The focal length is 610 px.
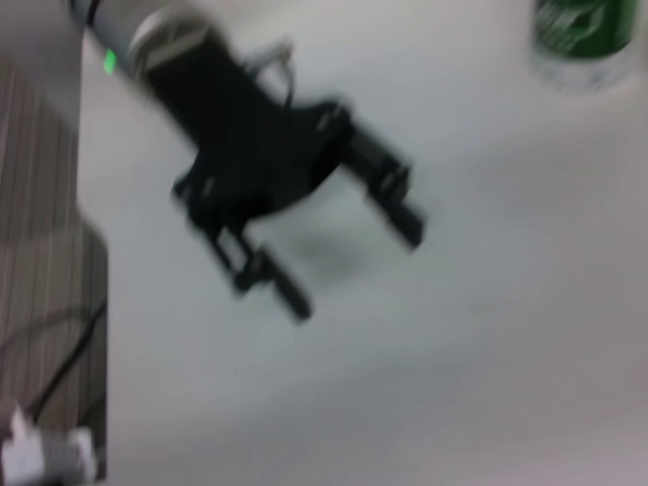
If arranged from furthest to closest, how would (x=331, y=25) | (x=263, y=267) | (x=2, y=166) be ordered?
1. (x=2, y=166)
2. (x=331, y=25)
3. (x=263, y=267)

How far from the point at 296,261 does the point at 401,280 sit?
66mm

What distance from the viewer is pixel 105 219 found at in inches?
16.60

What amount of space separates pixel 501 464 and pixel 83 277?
121.4 cm

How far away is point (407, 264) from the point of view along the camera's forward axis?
1.150ft

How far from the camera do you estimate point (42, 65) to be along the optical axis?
2.631ft

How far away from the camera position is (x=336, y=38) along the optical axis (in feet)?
1.551

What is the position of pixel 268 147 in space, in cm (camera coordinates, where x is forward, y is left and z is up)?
(26.2, 2.7, 4.2)

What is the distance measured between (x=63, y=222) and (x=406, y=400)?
51.60 inches

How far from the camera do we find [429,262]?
13.71 inches

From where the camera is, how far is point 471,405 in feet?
0.985

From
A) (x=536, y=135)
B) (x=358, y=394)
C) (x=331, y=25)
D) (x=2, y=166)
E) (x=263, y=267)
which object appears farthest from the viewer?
(x=2, y=166)

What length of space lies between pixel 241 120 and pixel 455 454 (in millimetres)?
182

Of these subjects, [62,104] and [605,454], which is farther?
[62,104]

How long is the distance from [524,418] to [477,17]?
294 mm

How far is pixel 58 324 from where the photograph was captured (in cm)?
127.9

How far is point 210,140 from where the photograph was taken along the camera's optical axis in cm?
27.0

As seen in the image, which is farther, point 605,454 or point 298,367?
point 298,367

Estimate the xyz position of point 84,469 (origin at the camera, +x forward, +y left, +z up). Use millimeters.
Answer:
(1068, 425, -388)

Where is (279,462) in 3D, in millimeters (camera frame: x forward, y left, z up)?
(306, 25, -108)

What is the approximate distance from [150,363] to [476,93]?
268 millimetres

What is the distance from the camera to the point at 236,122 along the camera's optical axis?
0.270m
